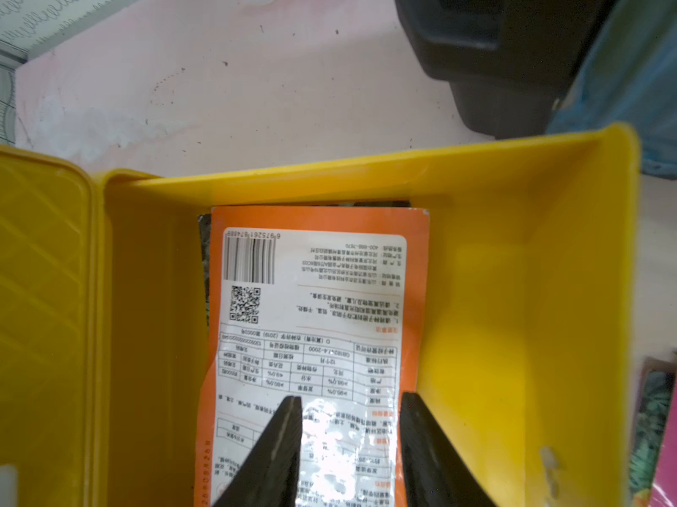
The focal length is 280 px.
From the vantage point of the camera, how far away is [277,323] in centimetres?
14.0

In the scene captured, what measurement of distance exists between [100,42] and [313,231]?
458mm

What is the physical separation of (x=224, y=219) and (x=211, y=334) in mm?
56

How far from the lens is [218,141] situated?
28.1 cm

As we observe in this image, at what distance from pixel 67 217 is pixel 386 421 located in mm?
136

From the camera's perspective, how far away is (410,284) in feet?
0.406

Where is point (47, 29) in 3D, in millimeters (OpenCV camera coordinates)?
(-451, -324, 449)

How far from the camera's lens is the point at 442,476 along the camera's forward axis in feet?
0.202

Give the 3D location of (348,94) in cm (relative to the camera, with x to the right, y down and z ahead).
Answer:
(0.8, -11.7, 22.1)

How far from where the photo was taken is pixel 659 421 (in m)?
0.141

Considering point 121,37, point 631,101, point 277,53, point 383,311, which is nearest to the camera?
point 631,101

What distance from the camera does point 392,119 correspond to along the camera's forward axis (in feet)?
0.673

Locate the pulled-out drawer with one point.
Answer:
(385,175)

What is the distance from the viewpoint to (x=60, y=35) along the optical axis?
1.443 ft

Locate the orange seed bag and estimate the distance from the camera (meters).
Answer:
[310, 316], 0.135 meters

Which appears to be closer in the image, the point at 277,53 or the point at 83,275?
the point at 83,275

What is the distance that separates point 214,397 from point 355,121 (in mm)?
194

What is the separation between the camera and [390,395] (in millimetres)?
127

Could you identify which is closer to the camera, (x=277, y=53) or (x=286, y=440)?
(x=286, y=440)
